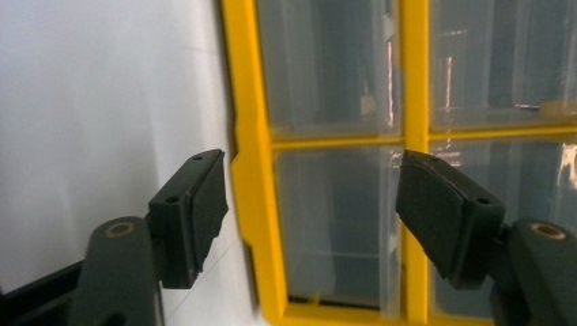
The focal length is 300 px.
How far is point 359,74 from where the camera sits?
17.1cm

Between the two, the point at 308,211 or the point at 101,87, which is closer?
the point at 101,87

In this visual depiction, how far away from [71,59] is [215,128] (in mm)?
91

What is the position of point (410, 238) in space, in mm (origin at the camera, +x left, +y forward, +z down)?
(-74, 179, 46)

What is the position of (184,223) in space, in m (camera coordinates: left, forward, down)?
(0.025, 0.070, 0.014)

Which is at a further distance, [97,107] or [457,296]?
[457,296]

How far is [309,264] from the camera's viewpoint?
21.0 cm

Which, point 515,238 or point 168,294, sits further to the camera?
point 168,294

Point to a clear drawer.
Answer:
(334, 224)

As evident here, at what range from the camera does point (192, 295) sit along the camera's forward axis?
0.494ft

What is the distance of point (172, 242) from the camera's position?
0.232 ft

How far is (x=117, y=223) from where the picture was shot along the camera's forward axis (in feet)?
0.221

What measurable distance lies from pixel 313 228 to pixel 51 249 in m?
0.147

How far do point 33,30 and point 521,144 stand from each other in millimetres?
220

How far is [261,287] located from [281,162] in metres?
0.091

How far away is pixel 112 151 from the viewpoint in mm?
107

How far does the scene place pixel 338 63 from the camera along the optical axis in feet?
0.568

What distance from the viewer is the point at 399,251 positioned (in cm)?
18.3
